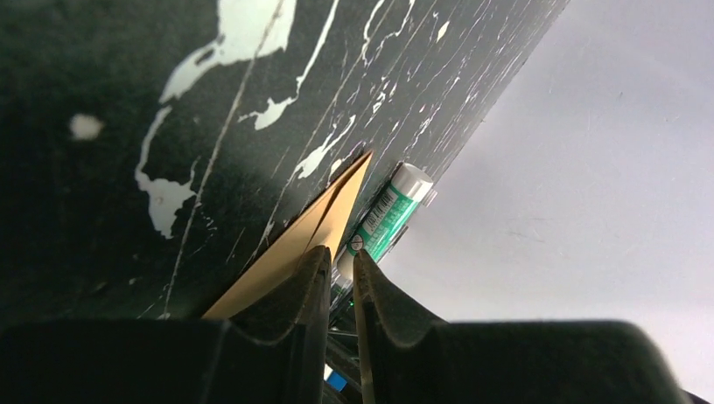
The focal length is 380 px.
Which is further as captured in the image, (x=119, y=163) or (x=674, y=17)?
(x=674, y=17)

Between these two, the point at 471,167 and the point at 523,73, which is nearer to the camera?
the point at 523,73

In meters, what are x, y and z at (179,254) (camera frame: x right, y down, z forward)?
(-0.029, 0.009, 0.062)

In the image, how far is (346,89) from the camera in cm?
7.4

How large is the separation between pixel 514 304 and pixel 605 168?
33.5 centimetres

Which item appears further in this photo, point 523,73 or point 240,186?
point 523,73

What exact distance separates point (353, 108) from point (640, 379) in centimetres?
6.8

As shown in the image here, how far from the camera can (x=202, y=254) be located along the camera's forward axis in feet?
0.23

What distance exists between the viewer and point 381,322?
0.07 metres

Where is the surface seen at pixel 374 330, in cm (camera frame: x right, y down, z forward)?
(0.3, 2.3, 6.8)

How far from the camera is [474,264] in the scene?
2.733 ft

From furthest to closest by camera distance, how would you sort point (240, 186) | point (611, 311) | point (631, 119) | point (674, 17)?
point (611, 311) → point (631, 119) → point (674, 17) → point (240, 186)

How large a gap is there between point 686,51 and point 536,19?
1.397 feet

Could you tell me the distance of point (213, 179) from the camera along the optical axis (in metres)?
0.06

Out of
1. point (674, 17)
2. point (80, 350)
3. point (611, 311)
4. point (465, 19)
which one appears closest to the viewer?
point (80, 350)

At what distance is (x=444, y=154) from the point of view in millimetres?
412

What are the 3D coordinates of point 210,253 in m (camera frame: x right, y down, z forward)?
(-0.028, 0.010, 0.071)

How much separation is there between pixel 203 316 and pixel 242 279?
1.2cm

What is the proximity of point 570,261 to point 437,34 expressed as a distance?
30.23 inches

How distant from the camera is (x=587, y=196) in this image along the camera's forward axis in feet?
2.26

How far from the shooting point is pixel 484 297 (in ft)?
2.79

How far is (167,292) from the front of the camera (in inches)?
2.63

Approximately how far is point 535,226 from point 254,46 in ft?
2.60
